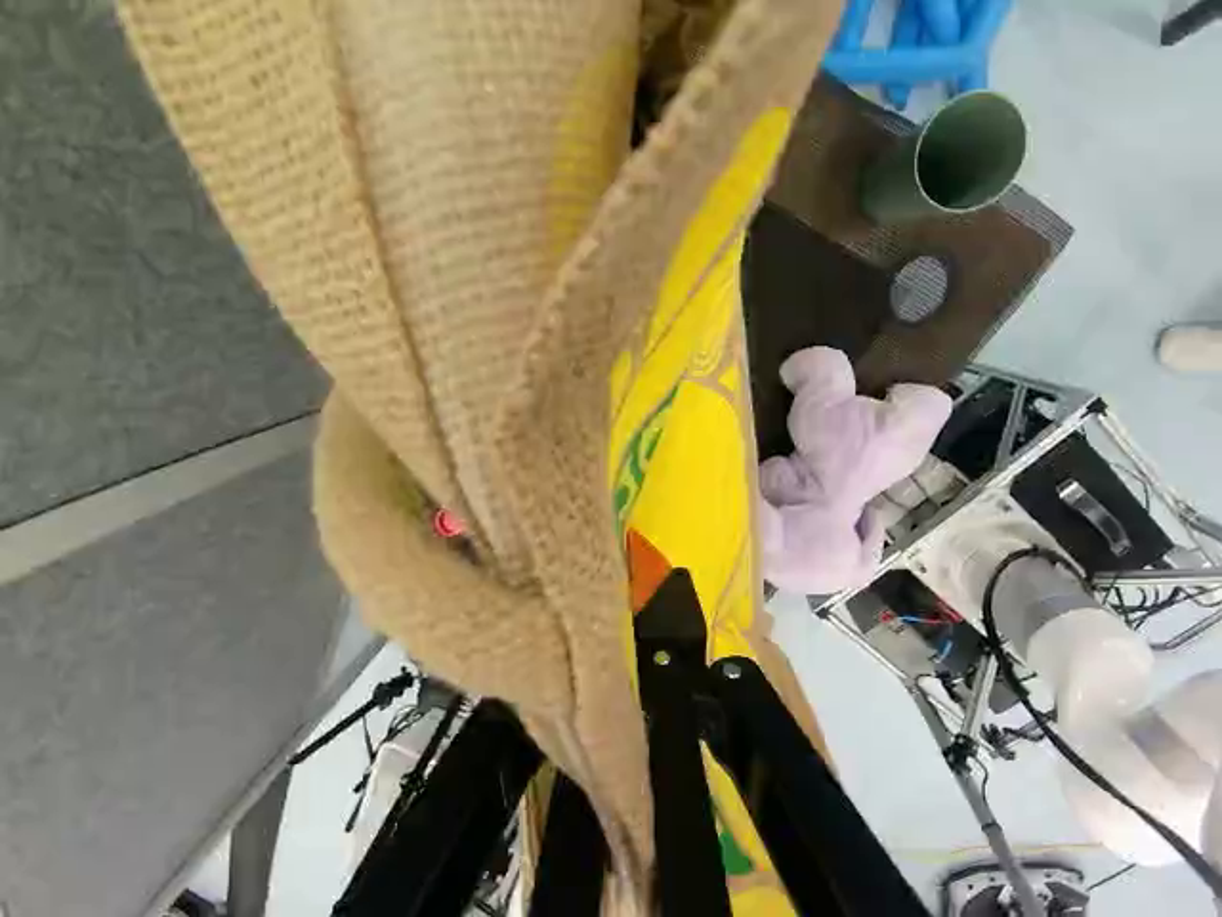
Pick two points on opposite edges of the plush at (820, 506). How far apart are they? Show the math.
Actual span ~ 23.8 cm
Edges: (789, 589), (863, 397)
Span in pixels = sqrt((863 - 789)**2 + (589 - 397)**2) = 206 px
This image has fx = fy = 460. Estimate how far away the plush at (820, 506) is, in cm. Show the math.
Distance from the camera = focal length * actual span / span in pixels = 460 * 23.8 / 206 = 53.1 cm
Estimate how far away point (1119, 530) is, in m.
0.745
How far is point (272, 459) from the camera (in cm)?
45.6
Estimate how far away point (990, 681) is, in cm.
78.6
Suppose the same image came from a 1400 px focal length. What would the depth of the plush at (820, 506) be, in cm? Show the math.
Distance from the camera = focal length * actual span / span in pixels = 1400 * 23.8 / 206 = 161.7 cm
